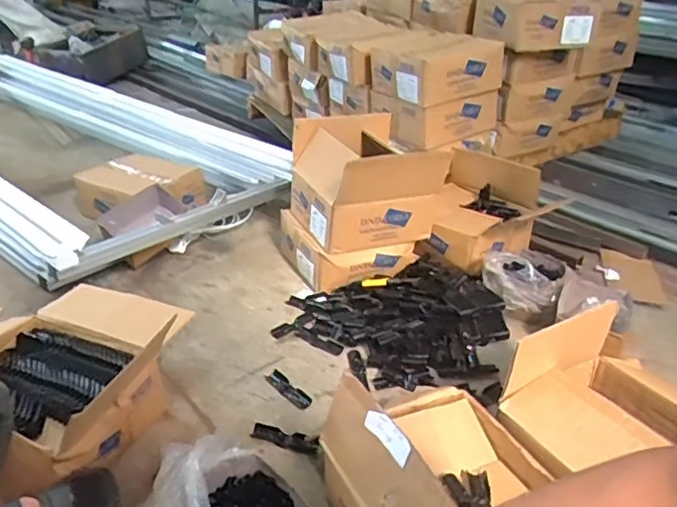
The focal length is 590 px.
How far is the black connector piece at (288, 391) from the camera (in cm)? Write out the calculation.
Endpoints: (269, 374), (309, 406)
Physical size: about 10.6 cm
Apparent size = sqrt((309 - 269)^2 + (406 - 374)^2) = 51 px
Distance = focal length * physical size / apparent size = 590 * 10.6 / 51 = 122.6 cm
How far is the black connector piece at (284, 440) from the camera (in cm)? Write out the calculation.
Endpoints: (252, 431), (319, 446)
Physical size: about 12.8 cm
Apparent size = sqrt((319 - 252)^2 + (446 - 431)^2) = 69 px
Distance = focal length * physical size / apparent size = 590 * 12.8 / 69 = 109.4 cm
